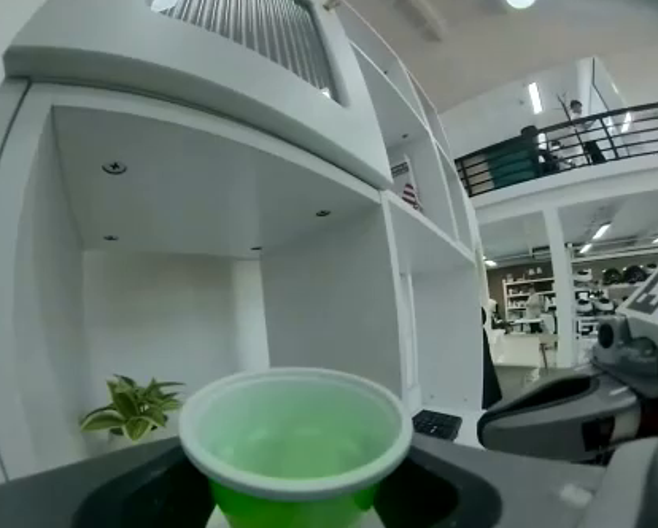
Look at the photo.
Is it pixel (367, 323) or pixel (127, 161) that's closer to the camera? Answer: pixel (127, 161)
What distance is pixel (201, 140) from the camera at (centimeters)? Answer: 11.8 cm
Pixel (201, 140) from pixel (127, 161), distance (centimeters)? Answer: 4.6 cm
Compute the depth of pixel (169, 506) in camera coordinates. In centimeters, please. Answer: 3.5 cm
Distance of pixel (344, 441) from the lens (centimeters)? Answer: 8.0 cm
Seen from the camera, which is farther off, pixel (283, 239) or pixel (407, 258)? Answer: pixel (407, 258)
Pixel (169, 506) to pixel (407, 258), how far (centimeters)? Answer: 62.5 cm
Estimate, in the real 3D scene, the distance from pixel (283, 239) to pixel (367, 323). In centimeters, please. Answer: 14.7 cm
